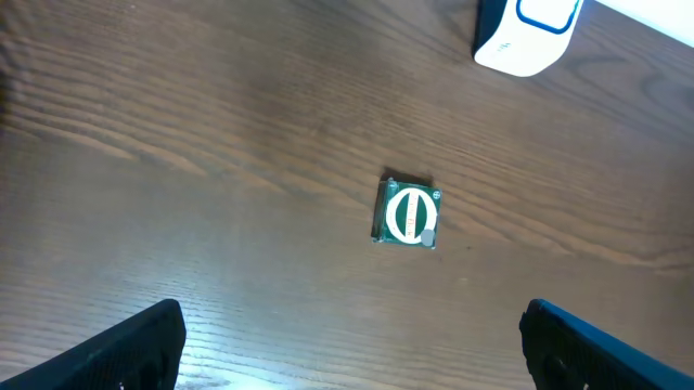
Question: Which way must the camera pan, left or right, for the white scanner to arrive at the middle of the frame? Return JSON.
Answer: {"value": "right"}

Question: Should the operator aim the camera further right or left to frame the white scanner in the middle? Return JSON.
Answer: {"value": "right"}

